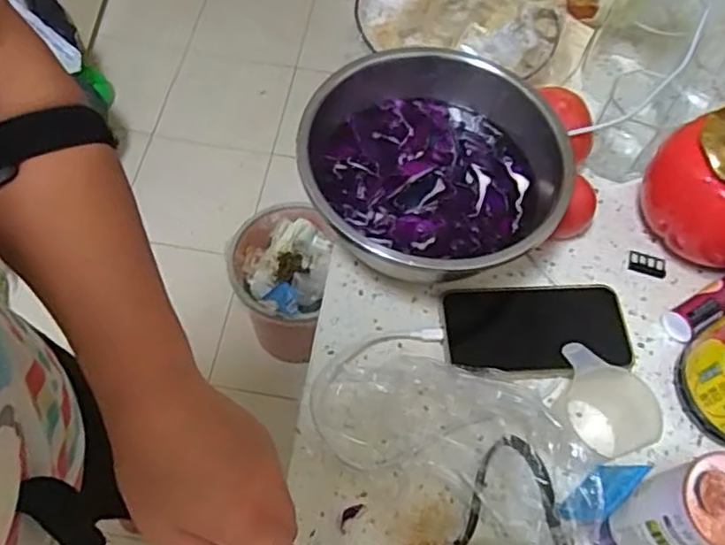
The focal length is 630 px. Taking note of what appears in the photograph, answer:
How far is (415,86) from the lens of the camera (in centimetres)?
57.3

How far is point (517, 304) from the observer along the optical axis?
522mm

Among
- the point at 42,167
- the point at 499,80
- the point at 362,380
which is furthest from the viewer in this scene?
the point at 499,80

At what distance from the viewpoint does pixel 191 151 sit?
1.57m

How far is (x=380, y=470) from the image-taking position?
462 millimetres

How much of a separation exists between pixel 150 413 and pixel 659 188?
1.491 feet

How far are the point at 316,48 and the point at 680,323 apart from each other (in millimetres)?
1776

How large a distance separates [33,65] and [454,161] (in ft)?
1.11

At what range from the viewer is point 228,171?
1549 mm

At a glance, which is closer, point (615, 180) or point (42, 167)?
point (42, 167)

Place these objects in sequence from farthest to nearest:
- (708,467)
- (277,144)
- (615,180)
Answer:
(277,144)
(615,180)
(708,467)

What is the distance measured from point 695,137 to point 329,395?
358 millimetres

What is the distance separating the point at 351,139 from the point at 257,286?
0.60 m

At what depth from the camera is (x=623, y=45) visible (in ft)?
2.25

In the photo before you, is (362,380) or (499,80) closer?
(362,380)

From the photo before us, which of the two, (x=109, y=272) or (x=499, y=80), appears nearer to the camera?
(x=109, y=272)

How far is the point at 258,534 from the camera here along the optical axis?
303mm

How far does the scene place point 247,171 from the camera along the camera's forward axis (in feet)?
5.08

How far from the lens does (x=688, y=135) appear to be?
20.48 inches

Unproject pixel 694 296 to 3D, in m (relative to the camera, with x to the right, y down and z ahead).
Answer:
(0.276, 0.020, 0.526)

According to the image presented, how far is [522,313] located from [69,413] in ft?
1.24

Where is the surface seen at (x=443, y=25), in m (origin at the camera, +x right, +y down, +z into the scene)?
(0.081, -0.247, 0.632)

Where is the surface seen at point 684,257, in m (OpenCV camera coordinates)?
(0.283, -0.013, 0.556)
